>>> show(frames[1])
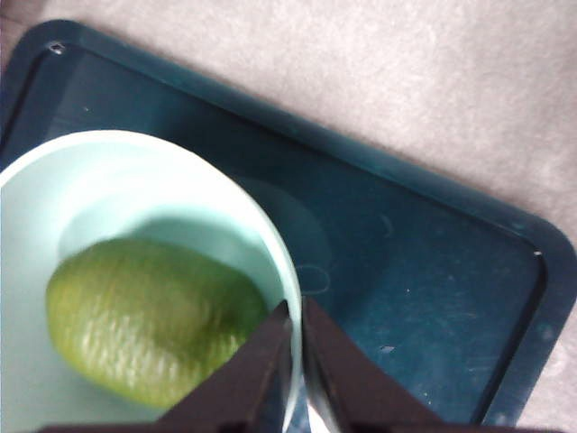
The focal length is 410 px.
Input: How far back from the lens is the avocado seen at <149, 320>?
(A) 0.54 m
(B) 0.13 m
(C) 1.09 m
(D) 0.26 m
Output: B
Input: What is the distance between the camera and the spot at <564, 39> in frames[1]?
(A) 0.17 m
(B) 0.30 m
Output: A
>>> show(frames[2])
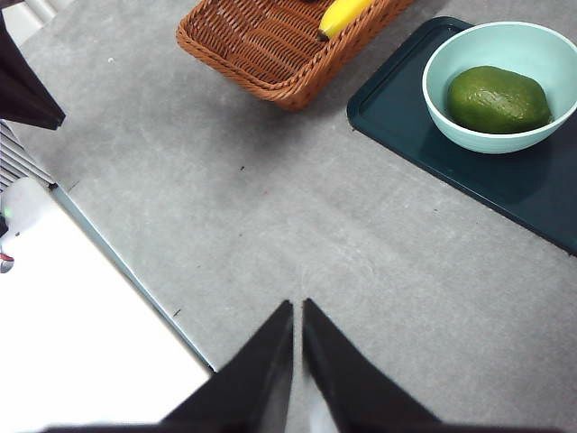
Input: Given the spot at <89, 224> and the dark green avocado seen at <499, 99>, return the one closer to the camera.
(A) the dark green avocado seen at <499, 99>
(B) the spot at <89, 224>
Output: A
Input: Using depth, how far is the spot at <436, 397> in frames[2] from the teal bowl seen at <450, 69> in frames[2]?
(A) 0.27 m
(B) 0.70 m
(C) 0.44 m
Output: A
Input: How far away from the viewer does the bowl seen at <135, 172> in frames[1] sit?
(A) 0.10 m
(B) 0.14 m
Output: B
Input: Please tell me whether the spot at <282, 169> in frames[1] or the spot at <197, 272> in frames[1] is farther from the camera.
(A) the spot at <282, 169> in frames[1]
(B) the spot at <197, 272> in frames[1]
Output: A
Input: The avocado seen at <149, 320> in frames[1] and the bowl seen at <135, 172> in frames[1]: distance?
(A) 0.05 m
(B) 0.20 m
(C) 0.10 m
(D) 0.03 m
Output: A
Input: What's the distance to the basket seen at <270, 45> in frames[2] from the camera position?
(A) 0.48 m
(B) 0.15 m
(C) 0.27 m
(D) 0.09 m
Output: A
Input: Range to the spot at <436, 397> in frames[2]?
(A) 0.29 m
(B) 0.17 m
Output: A
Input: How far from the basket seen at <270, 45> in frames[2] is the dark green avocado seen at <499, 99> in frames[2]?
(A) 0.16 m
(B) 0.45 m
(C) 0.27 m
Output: C
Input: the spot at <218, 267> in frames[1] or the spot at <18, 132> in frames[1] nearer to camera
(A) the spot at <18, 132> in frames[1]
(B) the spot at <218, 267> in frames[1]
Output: B
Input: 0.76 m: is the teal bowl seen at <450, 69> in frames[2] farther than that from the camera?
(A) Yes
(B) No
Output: B
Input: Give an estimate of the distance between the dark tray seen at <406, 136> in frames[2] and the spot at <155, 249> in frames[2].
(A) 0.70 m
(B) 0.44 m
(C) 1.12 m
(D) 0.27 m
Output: D
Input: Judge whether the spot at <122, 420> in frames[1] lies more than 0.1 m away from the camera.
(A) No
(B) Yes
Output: B
